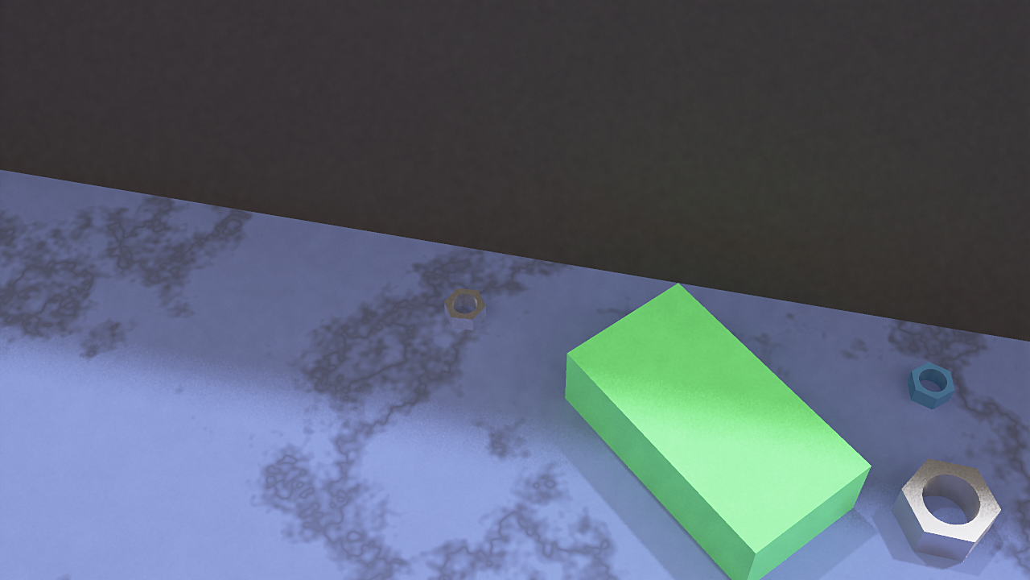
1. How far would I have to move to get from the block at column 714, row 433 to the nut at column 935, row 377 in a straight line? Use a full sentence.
The block at column 714, row 433 and the nut at column 935, row 377 sit about 0.068 m from each other.
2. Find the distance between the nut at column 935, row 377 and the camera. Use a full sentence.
The nut at column 935, row 377 has a depth from the camera of 0.315 m.
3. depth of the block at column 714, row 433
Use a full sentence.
Relative to the camera, the block at column 714, row 433 sits at a depth of 0.285 m.
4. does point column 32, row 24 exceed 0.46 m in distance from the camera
No.
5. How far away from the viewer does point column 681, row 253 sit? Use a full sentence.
The distance from the camera to point column 681, row 253 is 0.327 m.
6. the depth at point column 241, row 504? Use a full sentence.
Measured from the camera, point column 241, row 504 is 0.297 m away.
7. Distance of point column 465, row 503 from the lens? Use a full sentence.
In this image, the depth of point column 465, row 503 is roughly 0.297 m.
